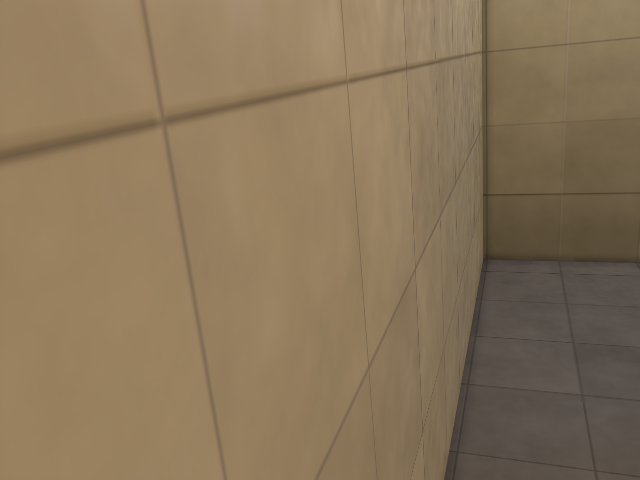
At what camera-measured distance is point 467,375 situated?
1665 millimetres

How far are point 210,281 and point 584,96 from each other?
230.4 centimetres

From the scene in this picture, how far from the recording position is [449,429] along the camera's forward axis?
1.358 meters

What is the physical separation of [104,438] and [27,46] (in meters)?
0.146

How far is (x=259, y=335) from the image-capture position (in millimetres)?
351

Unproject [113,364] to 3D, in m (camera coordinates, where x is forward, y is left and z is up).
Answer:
(0.224, 0.082, -0.050)

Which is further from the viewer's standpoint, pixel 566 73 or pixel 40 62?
pixel 566 73

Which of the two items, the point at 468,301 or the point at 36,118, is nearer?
the point at 36,118

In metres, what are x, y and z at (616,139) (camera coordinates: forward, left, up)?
(2.238, -1.181, 0.400)

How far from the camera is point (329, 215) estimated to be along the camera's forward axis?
1.565 ft

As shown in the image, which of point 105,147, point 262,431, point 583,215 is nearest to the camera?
point 105,147

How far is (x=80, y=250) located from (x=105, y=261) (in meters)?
0.014

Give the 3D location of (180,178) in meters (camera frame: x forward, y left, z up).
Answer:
(0.267, 0.066, 0.029)

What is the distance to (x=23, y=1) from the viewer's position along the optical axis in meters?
0.181

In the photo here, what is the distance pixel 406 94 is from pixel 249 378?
1.843 feet

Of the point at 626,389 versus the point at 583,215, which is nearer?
the point at 626,389

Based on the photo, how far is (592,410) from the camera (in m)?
1.455

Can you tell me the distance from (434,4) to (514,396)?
105.4 cm

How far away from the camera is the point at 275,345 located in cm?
37.4

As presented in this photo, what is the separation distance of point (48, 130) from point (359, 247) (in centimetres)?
40.2

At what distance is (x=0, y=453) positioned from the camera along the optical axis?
176mm

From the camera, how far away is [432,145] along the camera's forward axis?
103.3 centimetres

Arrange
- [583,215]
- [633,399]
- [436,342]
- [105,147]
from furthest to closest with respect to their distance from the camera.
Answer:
[583,215], [633,399], [436,342], [105,147]
